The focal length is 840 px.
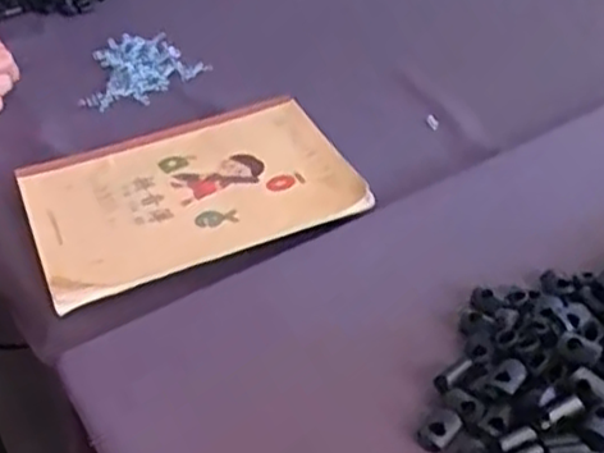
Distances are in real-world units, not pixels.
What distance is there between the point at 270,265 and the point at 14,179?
20.5 centimetres

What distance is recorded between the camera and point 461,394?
1.320 feet

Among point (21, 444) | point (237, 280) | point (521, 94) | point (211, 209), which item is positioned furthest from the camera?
point (21, 444)

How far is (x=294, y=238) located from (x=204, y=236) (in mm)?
59

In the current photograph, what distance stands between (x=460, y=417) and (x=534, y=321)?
0.069 meters

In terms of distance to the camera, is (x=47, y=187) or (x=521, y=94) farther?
(x=521, y=94)

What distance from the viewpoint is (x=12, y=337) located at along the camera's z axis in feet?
2.907

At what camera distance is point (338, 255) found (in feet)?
1.656

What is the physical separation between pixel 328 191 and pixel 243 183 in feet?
0.201

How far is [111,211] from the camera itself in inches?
21.69

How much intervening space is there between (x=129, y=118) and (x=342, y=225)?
0.250m

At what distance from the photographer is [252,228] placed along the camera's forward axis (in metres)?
0.539

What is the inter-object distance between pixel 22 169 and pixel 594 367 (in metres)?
0.396

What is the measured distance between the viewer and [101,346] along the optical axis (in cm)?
45.9

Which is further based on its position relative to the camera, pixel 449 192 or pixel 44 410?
pixel 44 410

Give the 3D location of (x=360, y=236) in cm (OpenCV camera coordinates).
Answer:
(3.6, 0.6, 52.0)

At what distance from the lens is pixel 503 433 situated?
0.388 m

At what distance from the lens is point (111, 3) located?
0.853m

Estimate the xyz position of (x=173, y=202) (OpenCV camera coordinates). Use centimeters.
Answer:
(-8.6, -1.6, 56.2)

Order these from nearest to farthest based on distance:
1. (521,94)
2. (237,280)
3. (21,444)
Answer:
(237,280) → (521,94) → (21,444)

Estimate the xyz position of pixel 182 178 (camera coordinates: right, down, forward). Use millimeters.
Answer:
(-82, -33, 578)

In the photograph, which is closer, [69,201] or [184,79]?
[69,201]

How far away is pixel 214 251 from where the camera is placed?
52.8cm
